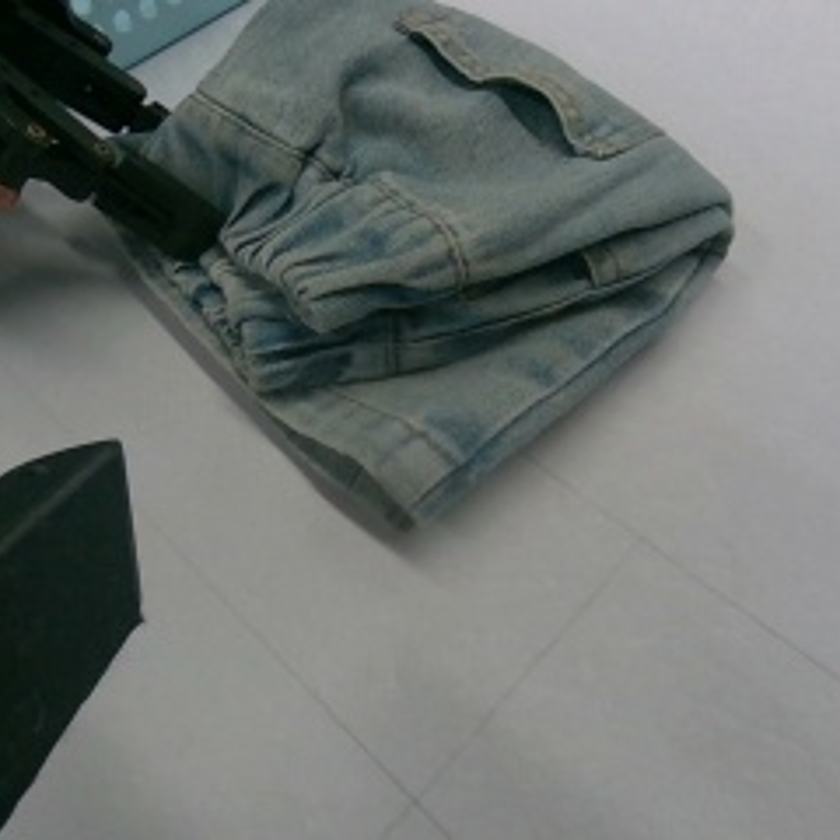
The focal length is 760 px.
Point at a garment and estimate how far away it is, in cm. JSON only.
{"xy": [477, 229], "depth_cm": 20.6}
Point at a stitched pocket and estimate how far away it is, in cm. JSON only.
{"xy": [502, 61], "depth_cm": 25.7}
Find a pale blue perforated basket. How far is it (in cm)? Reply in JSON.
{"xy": [145, 40], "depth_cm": 37.1}
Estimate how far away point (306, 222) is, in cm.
22.1
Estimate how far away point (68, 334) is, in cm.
27.9
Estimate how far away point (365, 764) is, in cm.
19.0
